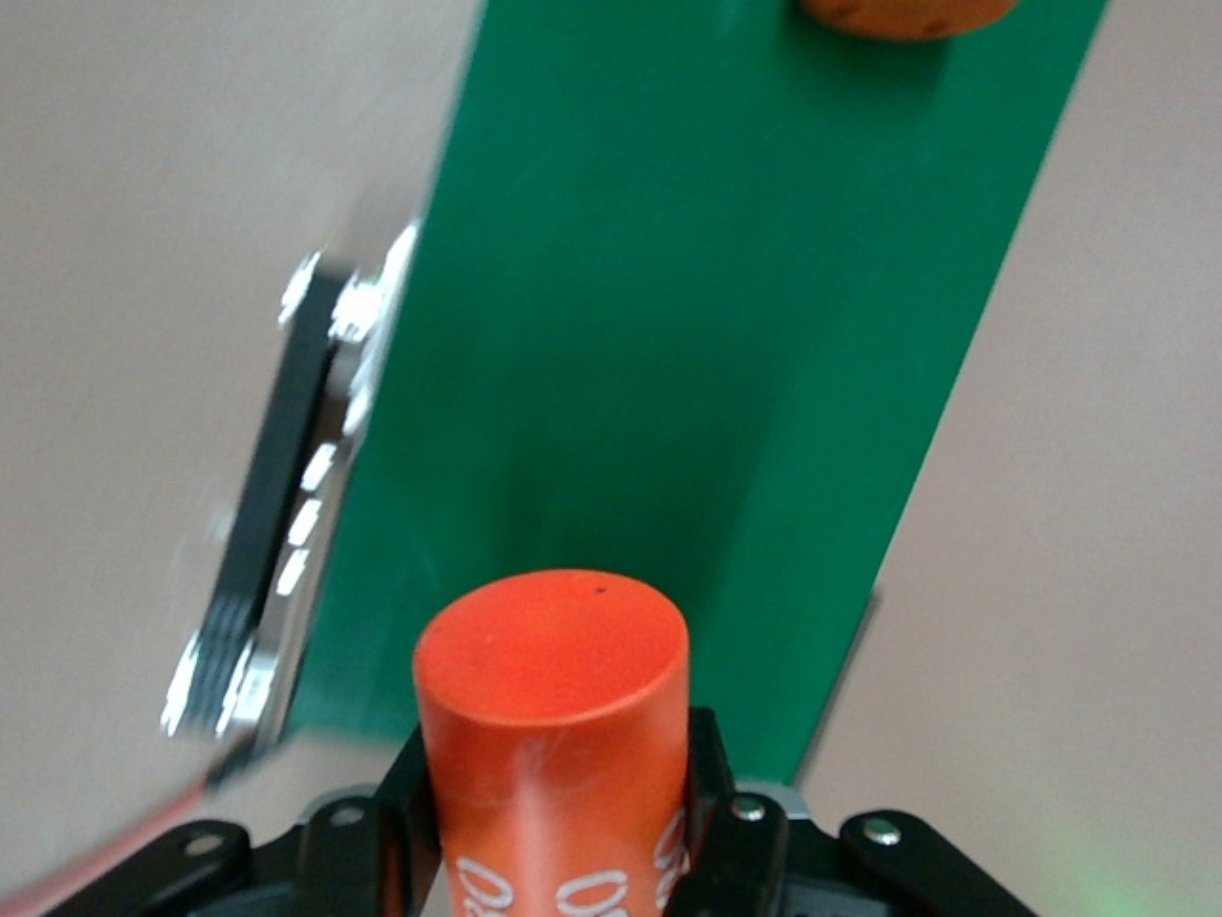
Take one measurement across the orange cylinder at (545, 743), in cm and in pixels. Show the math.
Real span: about 4.2 cm
Endpoints: (424, 743), (686, 743)
Apparent span = 686 - 424 = 262 px
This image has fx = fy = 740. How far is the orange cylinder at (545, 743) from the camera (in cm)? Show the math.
Distance from the camera = focal length * real span / apparent span = 740 * 4.2 / 262 = 11.9 cm
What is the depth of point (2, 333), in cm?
21.2
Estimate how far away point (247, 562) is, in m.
0.186
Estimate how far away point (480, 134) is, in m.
0.165
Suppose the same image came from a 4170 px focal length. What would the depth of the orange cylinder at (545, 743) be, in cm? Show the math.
Distance from the camera = focal length * real span / apparent span = 4170 * 4.2 / 262 = 66.8 cm
